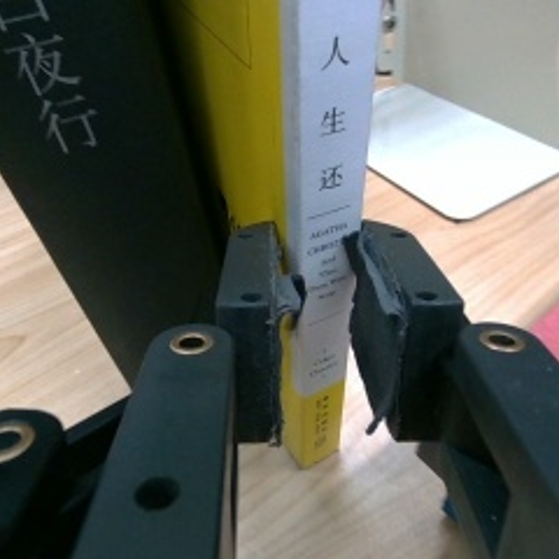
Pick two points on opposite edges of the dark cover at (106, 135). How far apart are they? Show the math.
Real span ≈ 3.9 cm
Edge pixels: (12, 193), (169, 97)
Apparent span = √((169 - 12)² + (193 - 97)²) = 184 px
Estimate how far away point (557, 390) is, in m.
0.065
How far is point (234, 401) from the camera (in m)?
0.070
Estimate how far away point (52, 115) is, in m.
0.097
